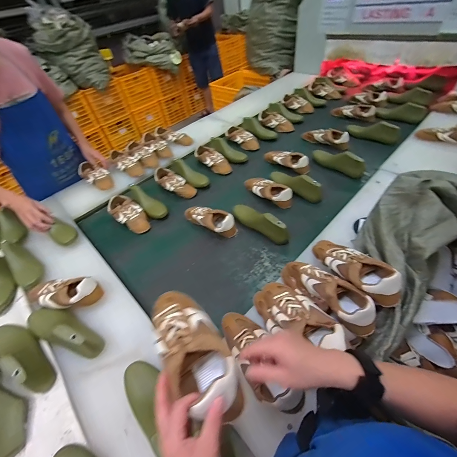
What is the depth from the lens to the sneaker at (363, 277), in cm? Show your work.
Edge pixels: (317, 242), (399, 302)
Actual span parallel to the image plane: about 26.2 cm
Span in pixels = sqrt((399 - 317)^2 + (302 - 242)^2) = 102 px
Focal length: about 230 px
Depth = focal length * actual span / span in pixels = 230 * 26.2 / 102 = 59.1 cm
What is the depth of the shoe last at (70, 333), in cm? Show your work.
Edge pixels: (29, 316), (104, 346)
Actual span parallel to the image plane: about 21.7 cm
Span in pixels = sqrt((104 - 29)^2 + (346 - 316)^2) = 81 px
Depth = focal length * actual span / span in pixels = 230 * 21.7 / 81 = 61.6 cm
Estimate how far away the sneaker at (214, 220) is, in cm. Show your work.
Edge pixels: (186, 209), (237, 231)
Actual span parallel to the image plane: about 21.6 cm
Span in pixels = sqrt((237 - 186)^2 + (231 - 209)^2) = 56 px
Depth = focal length * actual span / span in pixels = 230 * 21.6 / 56 = 88.7 cm
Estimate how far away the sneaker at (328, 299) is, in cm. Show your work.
Edge pixels: (286, 264), (374, 329)
Actual span parallel to the image plane: about 26.8 cm
Span in pixels = sqrt((374 - 286)^2 + (329 - 264)^2) = 109 px
Depth = focal length * actual span / span in pixels = 230 * 26.8 / 109 = 56.6 cm
